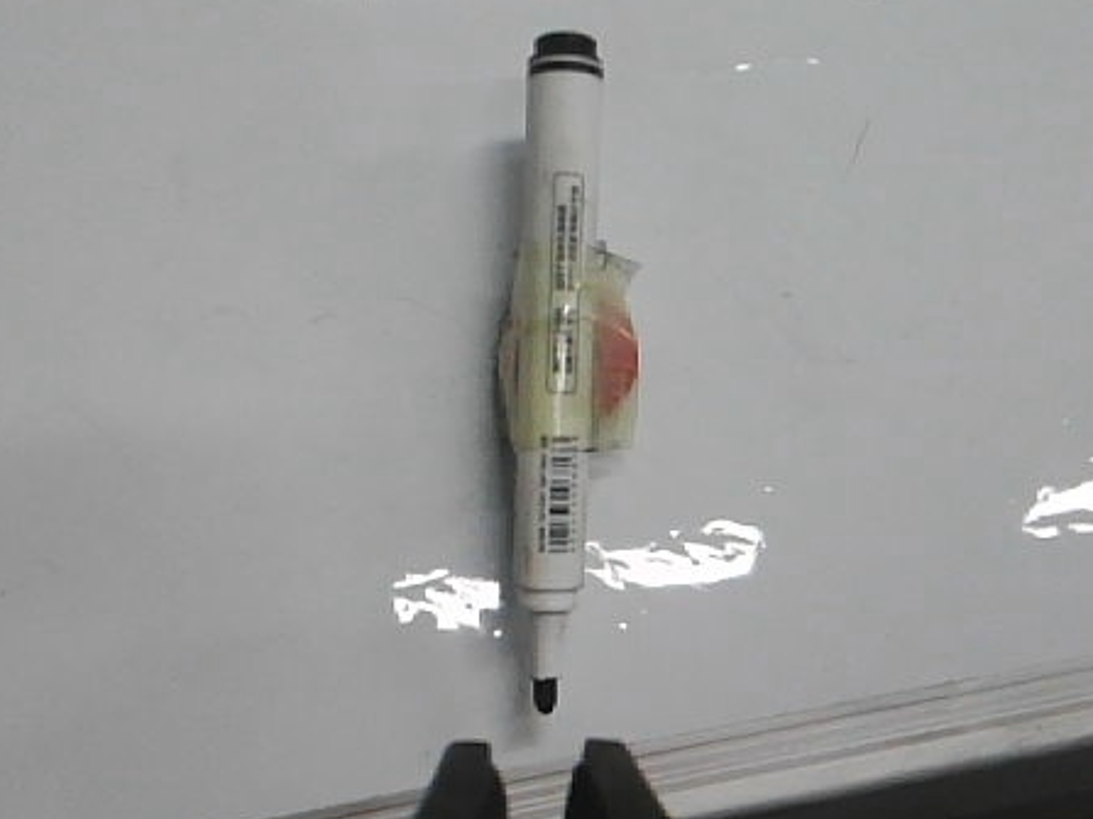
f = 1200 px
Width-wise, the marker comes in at 1.7 centimetres.
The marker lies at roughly 24.2 centimetres from the camera.
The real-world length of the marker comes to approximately 13.8 centimetres.
